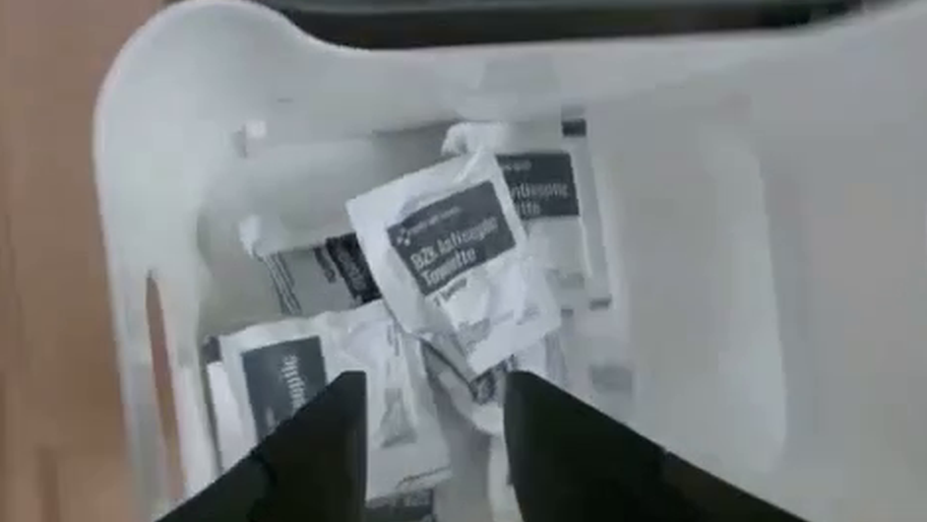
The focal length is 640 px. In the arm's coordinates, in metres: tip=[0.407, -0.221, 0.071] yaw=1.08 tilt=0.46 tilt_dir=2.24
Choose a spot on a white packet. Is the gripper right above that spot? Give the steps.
White packet: at (439, 229)
Spot straight below the gripper: (385, 374)
Offset right in the picture ≈ 0.014 m
Offset up in the picture ≈ 0.037 m
Picture right, in the arm's axes = (cos(yaw), sin(yaw)) = (cos(1.08), sin(1.08)) = (0.471, 0.882)
Picture up, in the arm's axes = (-sin(yaw), cos(yaw)) = (-0.882, 0.471)
Move = offset right × picture right + offset up × picture up = 0.014 × (0.471, 0.882) + 0.037 × (-0.882, 0.471) = (-0.026, 0.030) m
Goal = tip + move = (0.407, -0.221) + (-0.026, 0.030) = (0.381, -0.191) m
Distance to move = √((-0.026)² + 0.030²) = 0.040 m
Lined up (within 0.02 m)? 0.040 ≥ 0.02, so no
